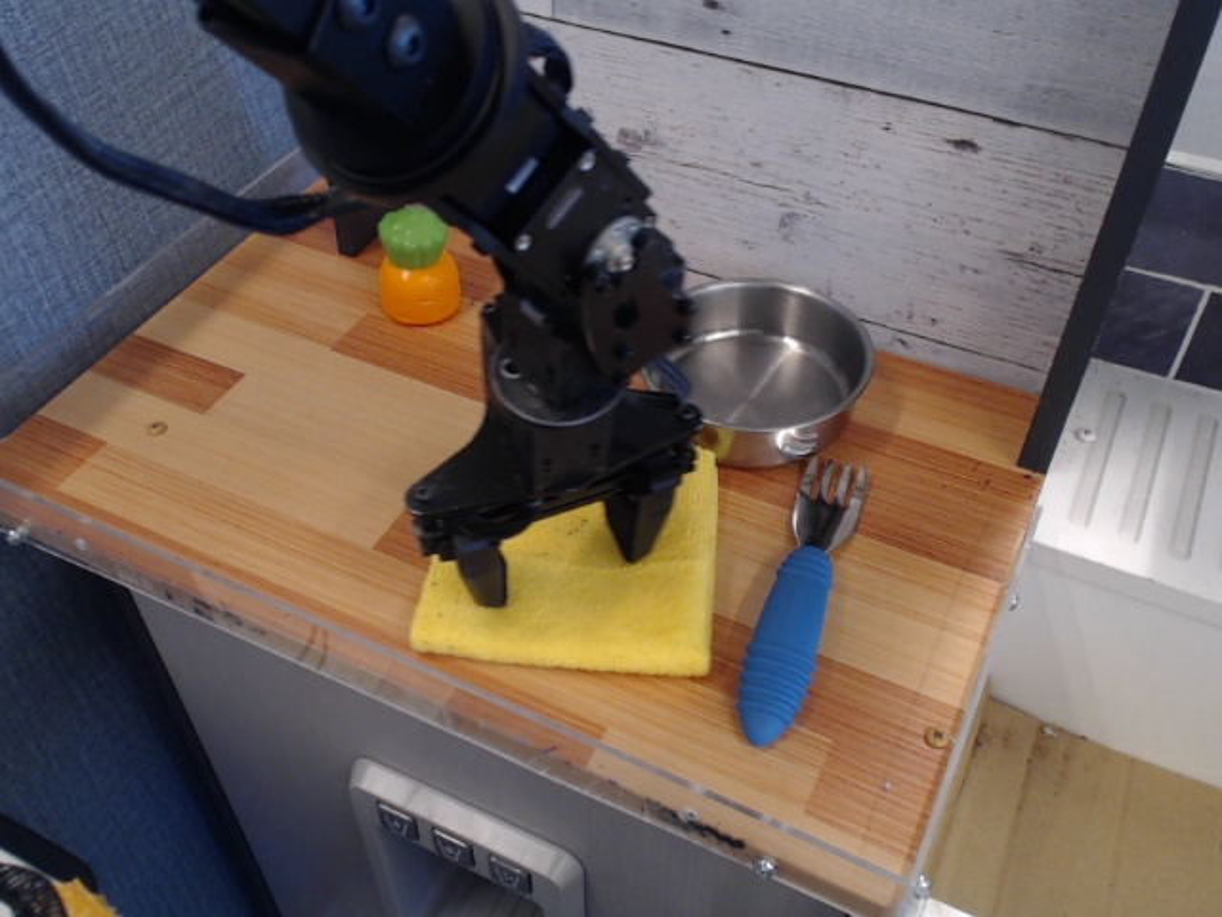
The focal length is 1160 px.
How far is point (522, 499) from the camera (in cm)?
39.3
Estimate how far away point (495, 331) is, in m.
0.355
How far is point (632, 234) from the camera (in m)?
0.288
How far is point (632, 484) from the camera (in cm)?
40.4
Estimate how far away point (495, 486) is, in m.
0.374
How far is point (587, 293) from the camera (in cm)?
28.6
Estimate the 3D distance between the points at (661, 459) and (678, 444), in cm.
0.9
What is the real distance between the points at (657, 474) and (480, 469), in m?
0.062
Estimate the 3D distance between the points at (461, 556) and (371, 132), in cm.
19.6
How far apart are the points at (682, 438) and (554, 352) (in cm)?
9.3
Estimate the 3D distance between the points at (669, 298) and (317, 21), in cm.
15.0
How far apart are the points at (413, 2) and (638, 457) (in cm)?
20.5
